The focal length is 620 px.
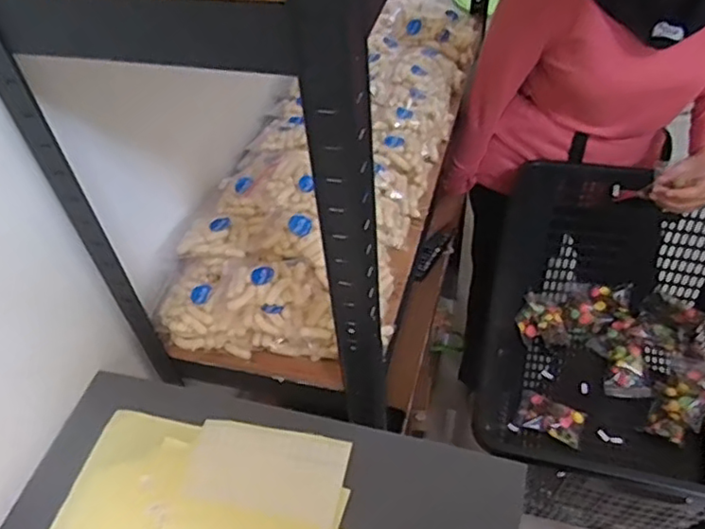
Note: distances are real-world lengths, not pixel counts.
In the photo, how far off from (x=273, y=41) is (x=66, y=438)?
471 mm

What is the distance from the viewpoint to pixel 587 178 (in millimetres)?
1012

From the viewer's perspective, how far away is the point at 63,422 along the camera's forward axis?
63.9 centimetres

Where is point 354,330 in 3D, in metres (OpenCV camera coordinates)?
(0.001, 0.067, 0.609)

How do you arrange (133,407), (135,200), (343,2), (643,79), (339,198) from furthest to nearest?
(643,79) → (135,200) → (133,407) → (339,198) → (343,2)

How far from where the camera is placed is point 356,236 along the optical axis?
52.8cm

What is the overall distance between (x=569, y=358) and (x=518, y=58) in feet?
1.657

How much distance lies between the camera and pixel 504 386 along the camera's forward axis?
1080 mm

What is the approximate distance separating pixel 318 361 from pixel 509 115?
54.5cm

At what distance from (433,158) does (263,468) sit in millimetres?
530

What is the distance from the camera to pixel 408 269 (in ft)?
2.689

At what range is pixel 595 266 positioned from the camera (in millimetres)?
1105

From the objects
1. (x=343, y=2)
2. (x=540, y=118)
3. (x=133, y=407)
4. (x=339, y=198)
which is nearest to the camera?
(x=343, y=2)

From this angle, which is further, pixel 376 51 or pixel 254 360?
pixel 376 51

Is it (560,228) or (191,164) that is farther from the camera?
(560,228)

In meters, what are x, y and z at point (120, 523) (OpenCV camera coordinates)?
(-0.225, 0.251, 0.574)

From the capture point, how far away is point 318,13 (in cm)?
39.6

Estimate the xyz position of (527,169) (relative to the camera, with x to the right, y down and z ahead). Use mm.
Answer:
(282, -149, 1033)

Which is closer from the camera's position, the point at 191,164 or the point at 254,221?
the point at 254,221

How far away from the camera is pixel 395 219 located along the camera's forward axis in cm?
83.3

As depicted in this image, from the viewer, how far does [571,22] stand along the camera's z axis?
884 mm

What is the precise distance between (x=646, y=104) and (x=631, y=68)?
0.202ft

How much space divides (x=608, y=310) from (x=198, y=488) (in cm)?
80.7
